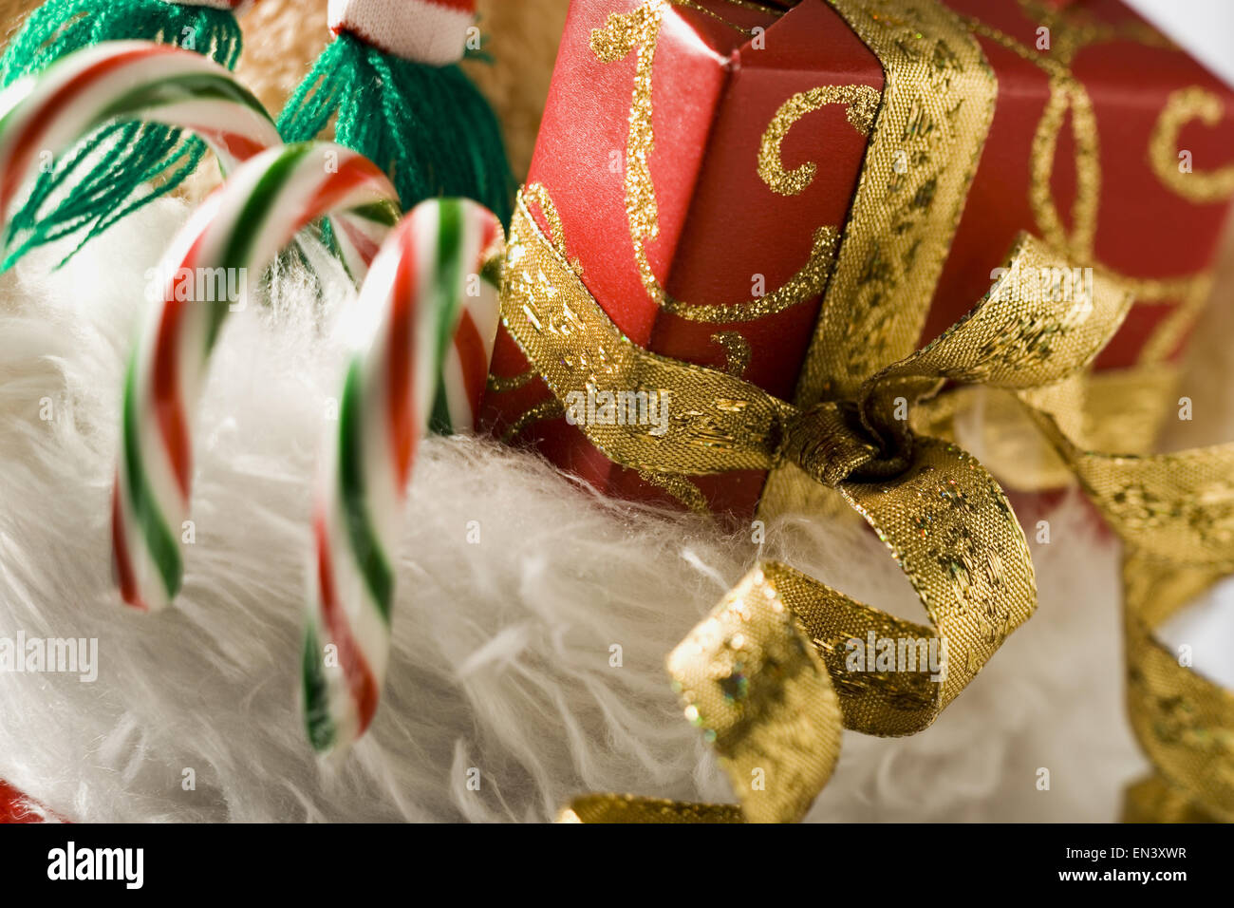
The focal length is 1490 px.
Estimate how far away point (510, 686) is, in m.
0.179
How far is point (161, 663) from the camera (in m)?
0.174
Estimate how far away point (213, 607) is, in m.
0.175
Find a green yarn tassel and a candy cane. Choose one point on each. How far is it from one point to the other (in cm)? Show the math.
Green yarn tassel: at (405, 123), depth ≈ 20.0 cm
Candy cane: at (383, 440), depth ≈ 14.9 cm
Gap across the image ≈ 4.3 cm
Depth gap = 20.0 - 14.9 = 5.1 cm
Straight-line distance = sqrt(gap across the image^2 + depth gap^2) = sqrt(4.3^2 + 5.1^2) = 6.7 cm
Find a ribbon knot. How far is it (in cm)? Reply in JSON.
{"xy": [842, 446], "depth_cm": 18.2}
